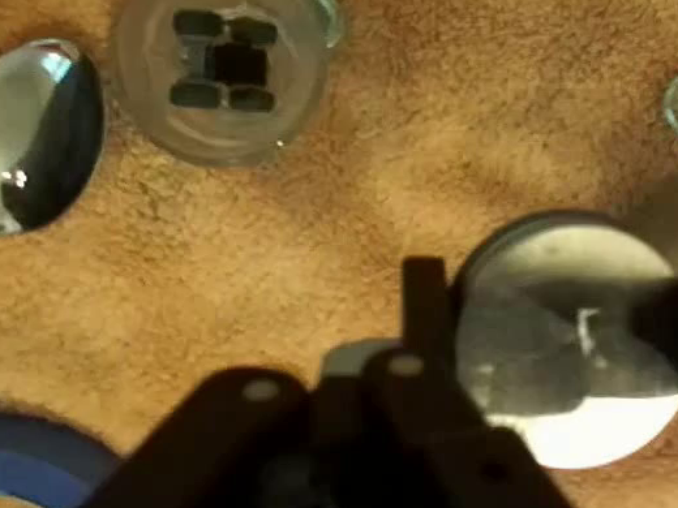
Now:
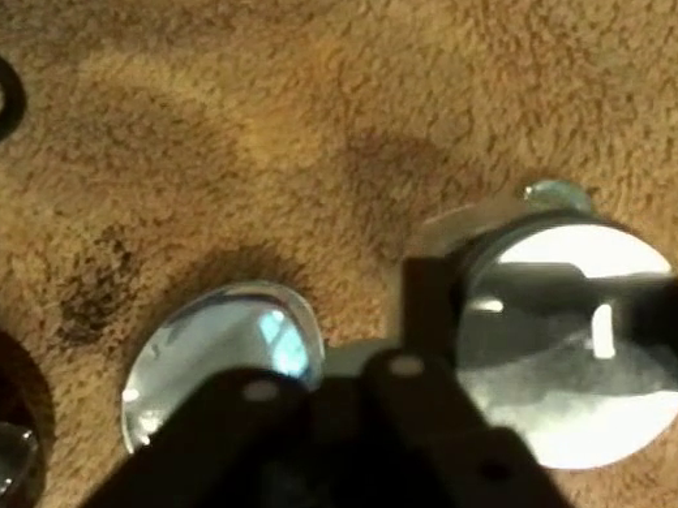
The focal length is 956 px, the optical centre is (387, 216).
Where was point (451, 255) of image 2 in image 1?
moved
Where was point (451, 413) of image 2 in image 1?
on the gripper
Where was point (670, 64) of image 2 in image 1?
out of view
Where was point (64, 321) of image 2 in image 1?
out of view
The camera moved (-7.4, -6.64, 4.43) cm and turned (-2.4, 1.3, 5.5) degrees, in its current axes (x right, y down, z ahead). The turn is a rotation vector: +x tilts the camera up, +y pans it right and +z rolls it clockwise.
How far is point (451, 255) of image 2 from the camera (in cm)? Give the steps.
Same point in image 1: it moved, so can't triangulate
Estimated depth: about 18.4 cm
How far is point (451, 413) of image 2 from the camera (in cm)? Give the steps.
Same point in image 1: it moves with the camera, so can't triangulate
Estimated depth: about 11.2 cm
